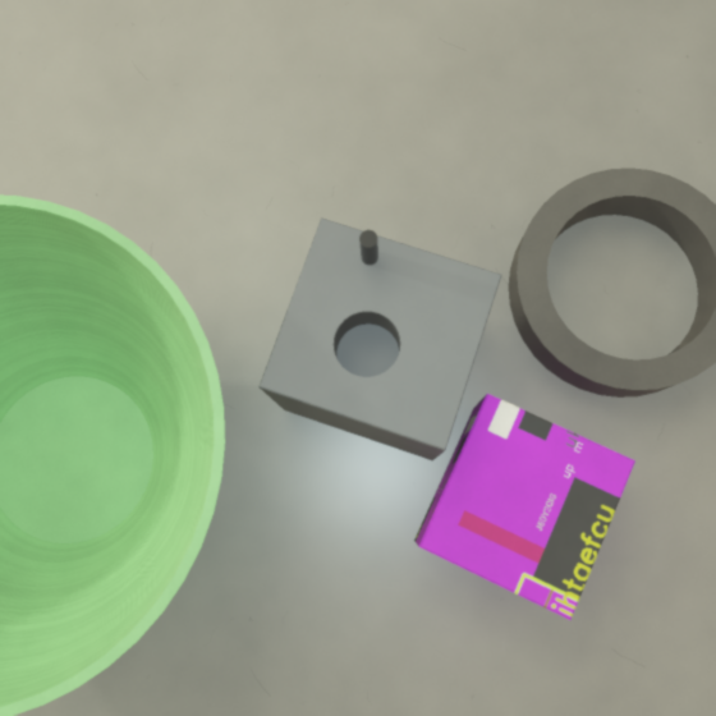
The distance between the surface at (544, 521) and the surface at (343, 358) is 10.1 cm.
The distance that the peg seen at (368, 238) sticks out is 2.1 cm.
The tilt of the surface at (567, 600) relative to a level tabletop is 0°.
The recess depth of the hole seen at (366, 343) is 2.2 cm.
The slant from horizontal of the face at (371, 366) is 0°.
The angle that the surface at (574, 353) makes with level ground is 0°.
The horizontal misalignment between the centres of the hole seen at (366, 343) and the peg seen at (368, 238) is 3.4 cm.
